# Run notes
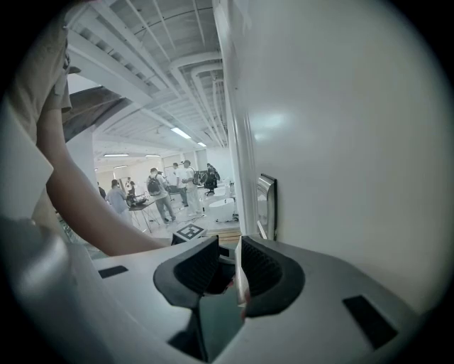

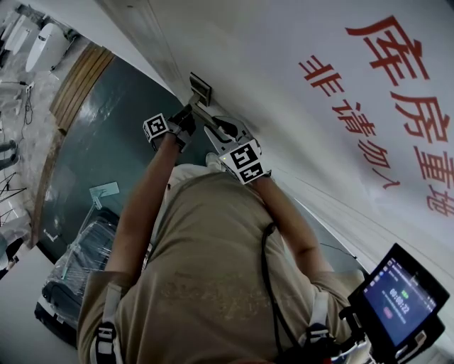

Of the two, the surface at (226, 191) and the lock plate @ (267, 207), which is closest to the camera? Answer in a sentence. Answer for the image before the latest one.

The lock plate @ (267, 207) is in front.

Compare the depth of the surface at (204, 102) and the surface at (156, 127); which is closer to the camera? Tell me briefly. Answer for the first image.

the surface at (204, 102)

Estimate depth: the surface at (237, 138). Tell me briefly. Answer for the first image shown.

Around 31.3 cm.

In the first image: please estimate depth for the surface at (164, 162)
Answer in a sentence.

It's roughly 389.2 cm from the lens.

